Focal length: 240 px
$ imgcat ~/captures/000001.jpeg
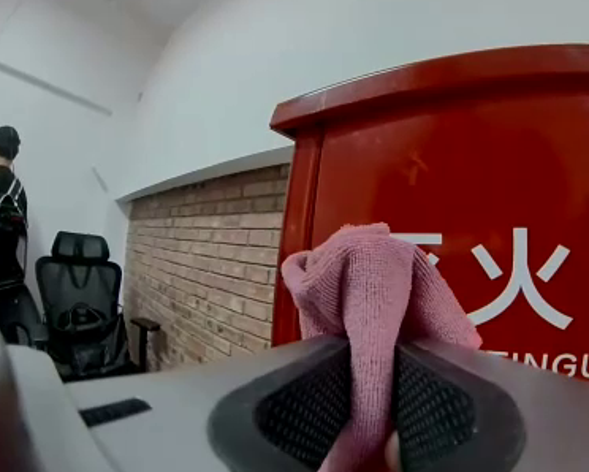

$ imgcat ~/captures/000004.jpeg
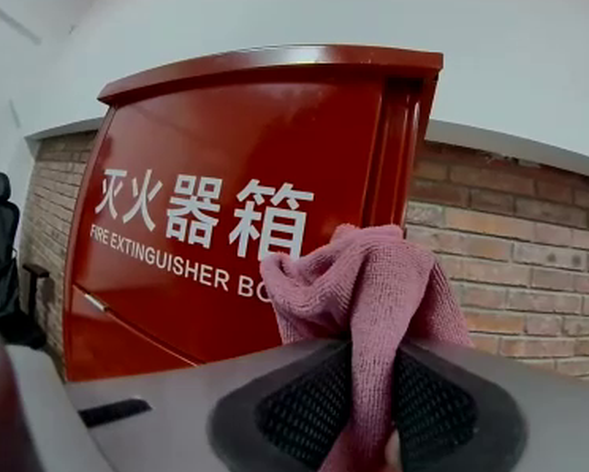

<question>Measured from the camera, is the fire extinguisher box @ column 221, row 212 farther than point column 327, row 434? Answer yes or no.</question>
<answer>Yes</answer>
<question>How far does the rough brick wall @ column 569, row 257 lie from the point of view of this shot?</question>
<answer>About 13.3 inches</answer>
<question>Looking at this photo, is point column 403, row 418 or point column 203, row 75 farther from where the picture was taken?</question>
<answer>Point column 203, row 75</answer>
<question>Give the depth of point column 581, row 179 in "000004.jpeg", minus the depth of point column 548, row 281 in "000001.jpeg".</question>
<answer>10.3 inches</answer>
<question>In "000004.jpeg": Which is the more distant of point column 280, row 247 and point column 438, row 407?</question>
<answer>Point column 280, row 247</answer>
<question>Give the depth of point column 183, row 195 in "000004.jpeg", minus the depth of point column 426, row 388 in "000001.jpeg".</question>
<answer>3.8 inches</answer>
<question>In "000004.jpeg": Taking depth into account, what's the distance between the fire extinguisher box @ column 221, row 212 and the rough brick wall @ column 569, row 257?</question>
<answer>About 28.7 inches</answer>
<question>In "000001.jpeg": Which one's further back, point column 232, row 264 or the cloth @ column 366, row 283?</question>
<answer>Point column 232, row 264</answer>
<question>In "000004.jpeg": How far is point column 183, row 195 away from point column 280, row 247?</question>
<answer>About 3.2 inches</answer>
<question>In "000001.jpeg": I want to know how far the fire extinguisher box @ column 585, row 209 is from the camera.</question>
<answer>About 2.0 inches</answer>
